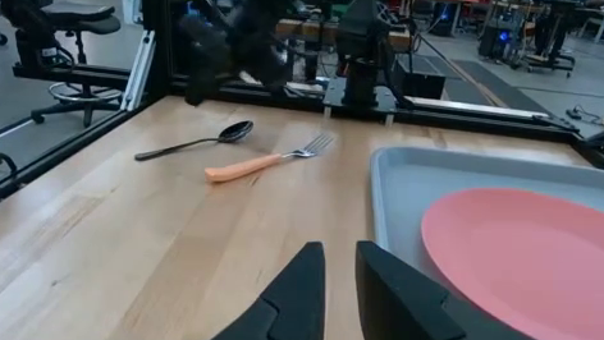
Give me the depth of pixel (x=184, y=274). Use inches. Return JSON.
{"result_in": 12.4}

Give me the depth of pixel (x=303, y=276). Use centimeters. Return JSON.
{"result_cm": 8.1}

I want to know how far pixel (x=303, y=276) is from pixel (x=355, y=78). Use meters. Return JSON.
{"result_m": 0.667}

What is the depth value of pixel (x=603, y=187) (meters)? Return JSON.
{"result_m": 0.538}

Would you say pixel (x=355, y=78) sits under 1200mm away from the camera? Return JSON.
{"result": true}

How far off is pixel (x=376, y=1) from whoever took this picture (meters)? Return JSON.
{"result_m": 0.650}

